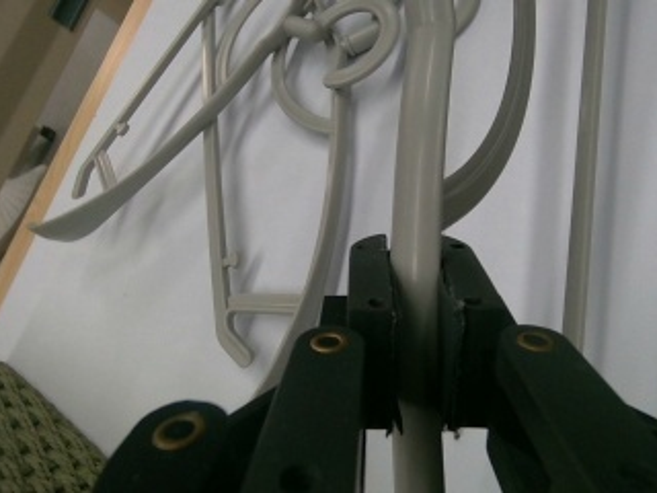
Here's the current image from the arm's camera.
The 3D distance between the surface at 269,233 and the surface at 559,372 comes to 0.215 m.
As the crow flies, the surface at 134,311 to the surface at 64,272 is 0.106 m.
The photo places the surface at 559,372 at a depth of 0.062 m.
In this image, the depth of the surface at 83,216 is roughly 0.310 m.
Seen from the camera, the surface at 64,272 lies at a depth of 0.371 m.
For the surface at 269,233 versus the surface at 483,452, the deeper object is the surface at 269,233.
The z-distance from the camera to the surface at 134,311 is 0.307 m.
